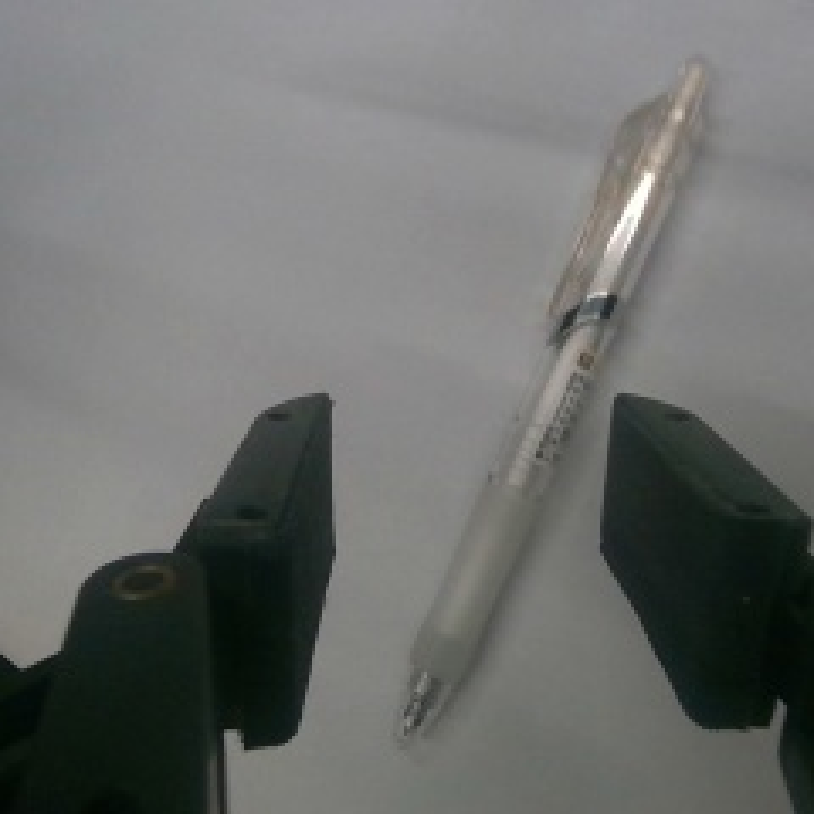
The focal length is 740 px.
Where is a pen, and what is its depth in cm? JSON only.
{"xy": [649, 154], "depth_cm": 15.3}
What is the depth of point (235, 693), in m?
0.074
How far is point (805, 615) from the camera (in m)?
0.068
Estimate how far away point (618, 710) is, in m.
0.138
